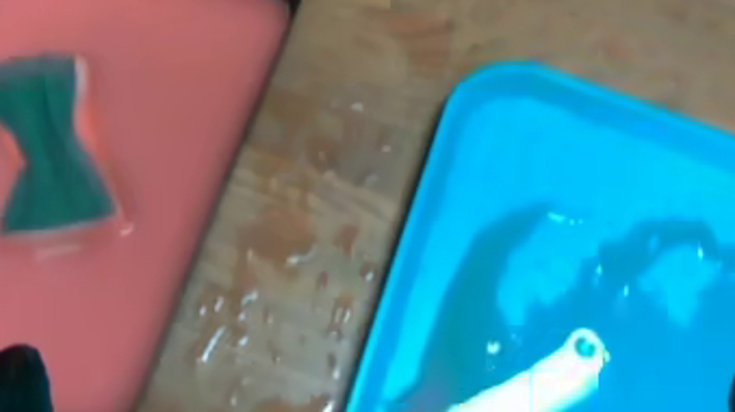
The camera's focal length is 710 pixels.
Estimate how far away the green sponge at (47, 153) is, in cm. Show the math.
Physical size: about 8.3 cm
Endpoints: (31, 56), (60, 227)
Apparent size = sqrt((60 - 31)^2 + (227 - 56)^2) = 173 px
Distance from the camera = focal length * physical size / apparent size = 710 * 8.3 / 173 = 34.1 cm
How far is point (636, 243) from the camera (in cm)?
37.4
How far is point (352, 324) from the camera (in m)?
0.34
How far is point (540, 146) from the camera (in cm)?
38.9
